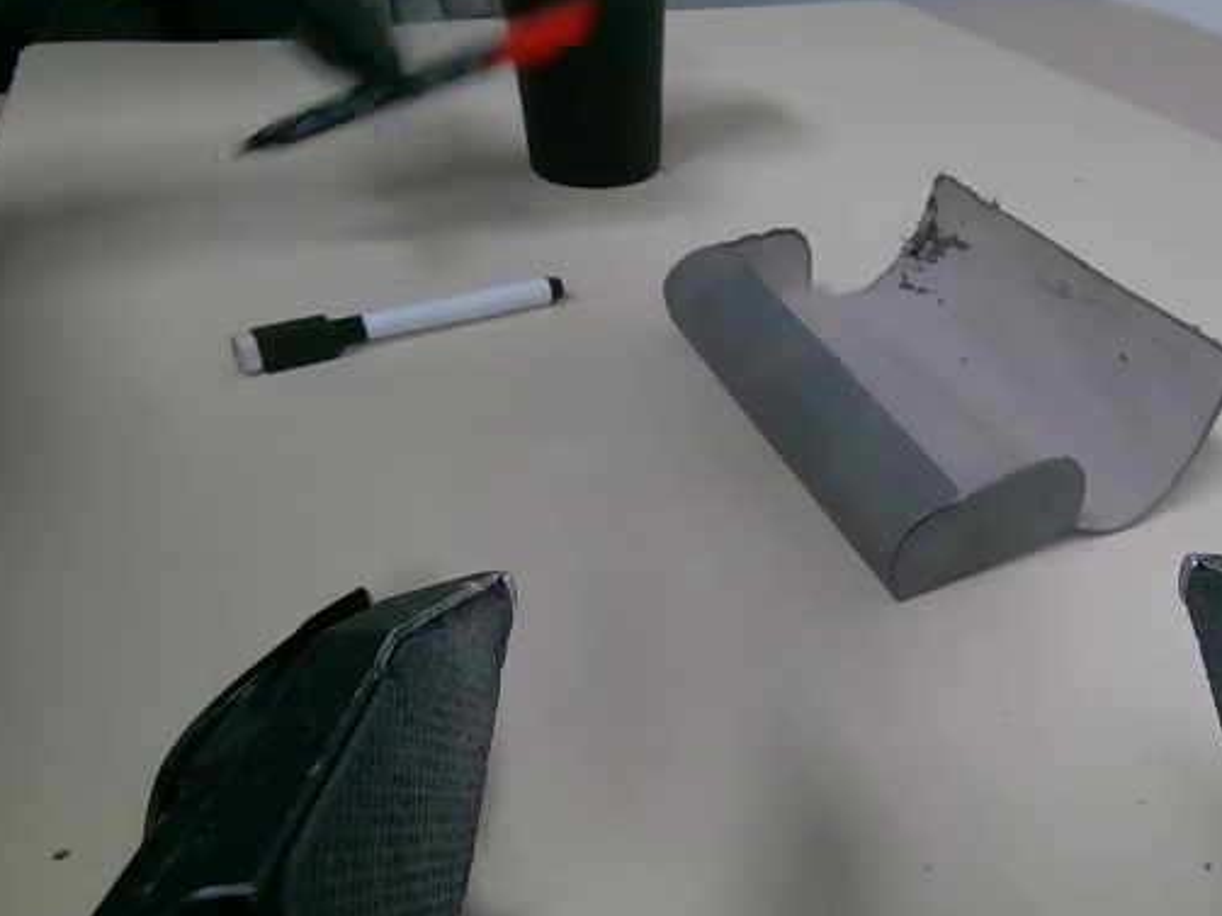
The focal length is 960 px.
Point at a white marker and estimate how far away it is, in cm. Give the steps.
Position in the image: (280, 346)
Edges: (236, 355), (563, 290)
Size in the image = sqrt((563 - 236)**2 + (355 - 290)**2) = 333 px
True size ~ 10.2 cm
Depth = focal length * true size / size in the image = 960 * 10.2 / 333 = 29.4 cm
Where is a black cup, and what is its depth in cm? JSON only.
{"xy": [598, 127], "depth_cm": 37.7}
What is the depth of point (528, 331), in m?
0.310
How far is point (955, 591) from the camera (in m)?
0.227
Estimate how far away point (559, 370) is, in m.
0.295
